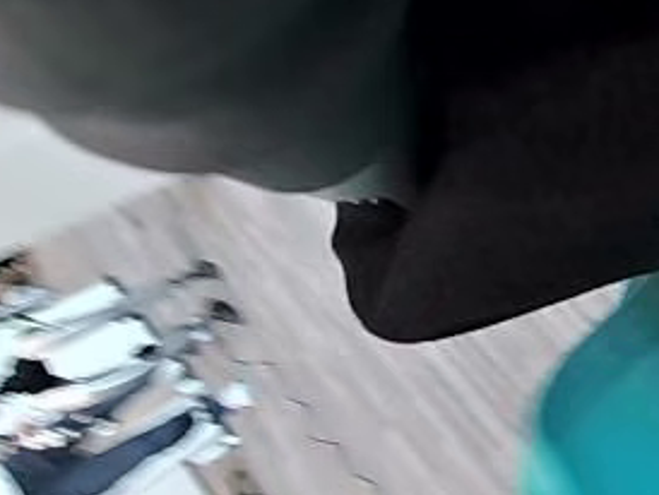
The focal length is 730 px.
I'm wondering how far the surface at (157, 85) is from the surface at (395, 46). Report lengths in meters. 0.028 meters
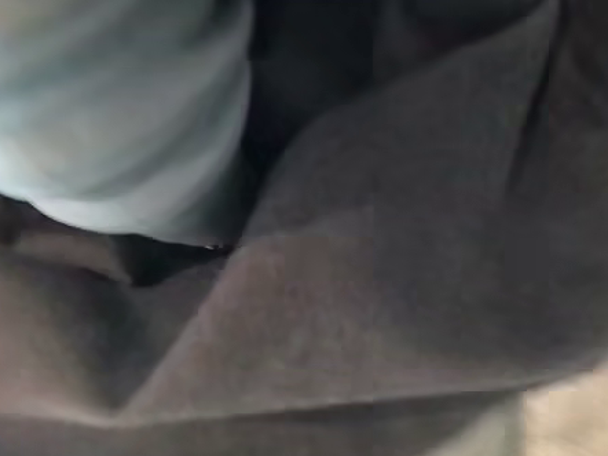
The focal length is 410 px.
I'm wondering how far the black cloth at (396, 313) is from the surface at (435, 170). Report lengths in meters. 0.029 meters
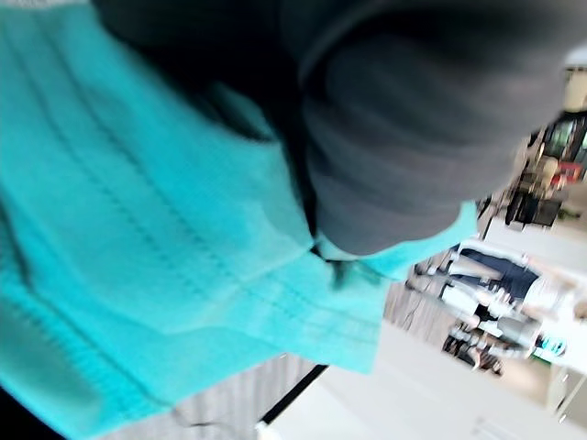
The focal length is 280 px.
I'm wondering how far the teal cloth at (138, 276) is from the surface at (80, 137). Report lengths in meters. 0.040 meters
